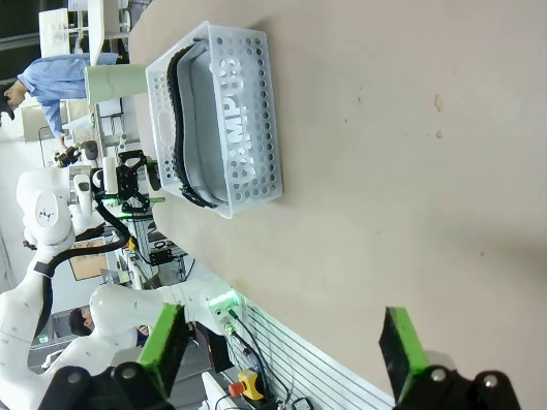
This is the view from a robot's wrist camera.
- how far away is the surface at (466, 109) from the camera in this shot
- 22.1 cm
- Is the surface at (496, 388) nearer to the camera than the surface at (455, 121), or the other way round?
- the surface at (496, 388)
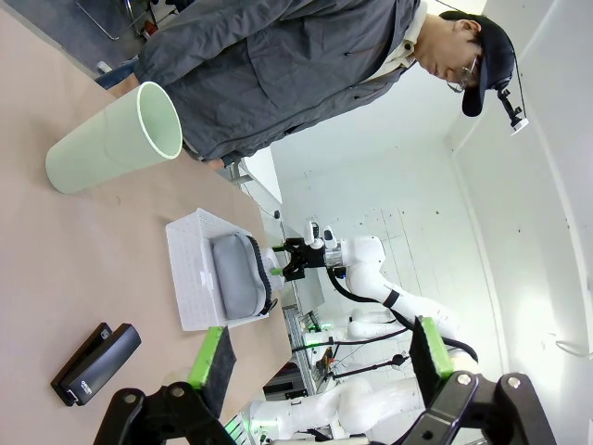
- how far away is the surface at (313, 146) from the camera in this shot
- 354.6 cm
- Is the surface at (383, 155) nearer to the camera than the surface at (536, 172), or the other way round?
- the surface at (536, 172)
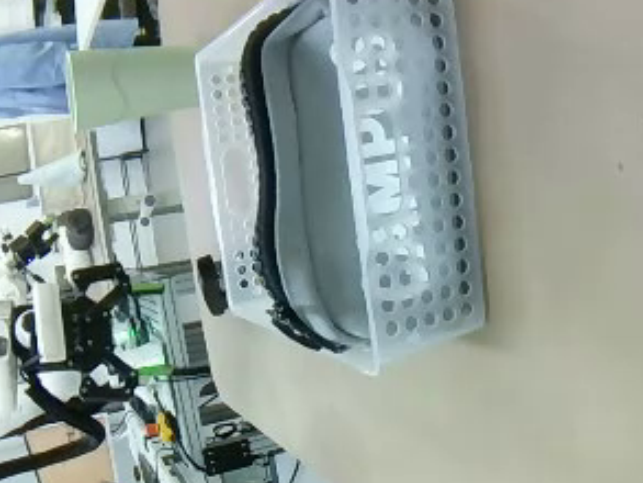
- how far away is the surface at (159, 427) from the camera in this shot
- 243.5 cm
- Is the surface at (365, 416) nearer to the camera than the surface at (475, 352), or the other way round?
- the surface at (475, 352)
